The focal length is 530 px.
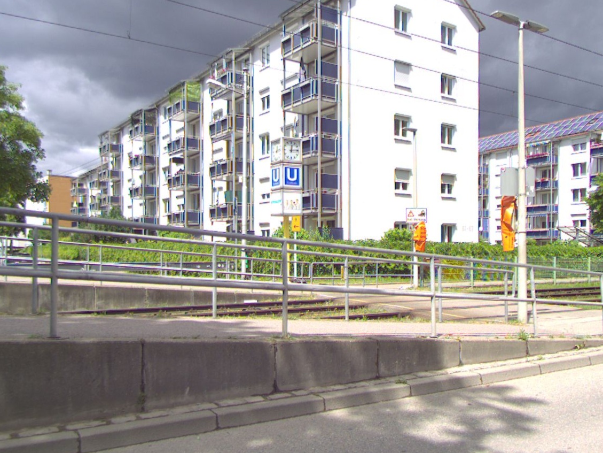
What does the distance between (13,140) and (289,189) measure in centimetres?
2221

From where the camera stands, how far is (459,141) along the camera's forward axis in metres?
31.6

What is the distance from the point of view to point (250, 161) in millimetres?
34875

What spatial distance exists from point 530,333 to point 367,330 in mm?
2558

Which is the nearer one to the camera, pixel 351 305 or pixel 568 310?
pixel 568 310

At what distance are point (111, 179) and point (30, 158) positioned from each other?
29.9 meters

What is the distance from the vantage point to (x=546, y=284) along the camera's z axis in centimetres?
1966

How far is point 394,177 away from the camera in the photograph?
29.0m

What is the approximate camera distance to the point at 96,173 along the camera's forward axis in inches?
2325

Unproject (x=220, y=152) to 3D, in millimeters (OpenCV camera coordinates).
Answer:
(-5940, -5210, 38468)

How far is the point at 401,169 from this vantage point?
28.9 meters

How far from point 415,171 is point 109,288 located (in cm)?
2073

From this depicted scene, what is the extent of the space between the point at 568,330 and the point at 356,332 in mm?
3790

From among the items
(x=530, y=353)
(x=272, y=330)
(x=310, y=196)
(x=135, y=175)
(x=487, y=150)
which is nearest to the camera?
(x=272, y=330)

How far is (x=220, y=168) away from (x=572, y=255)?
21.0 meters

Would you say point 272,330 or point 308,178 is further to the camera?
point 308,178

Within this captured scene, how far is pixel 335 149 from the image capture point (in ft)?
89.9

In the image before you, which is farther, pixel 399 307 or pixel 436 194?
pixel 436 194

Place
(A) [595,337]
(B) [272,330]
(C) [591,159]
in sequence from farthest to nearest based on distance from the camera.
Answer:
1. (C) [591,159]
2. (A) [595,337]
3. (B) [272,330]

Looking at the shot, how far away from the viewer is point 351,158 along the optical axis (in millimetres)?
26790

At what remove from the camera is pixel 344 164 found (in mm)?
27203

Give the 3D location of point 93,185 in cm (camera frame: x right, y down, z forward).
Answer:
(-2730, -507, 6801)

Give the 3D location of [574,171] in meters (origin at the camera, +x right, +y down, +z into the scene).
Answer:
(30.82, -5.88, 60.87)
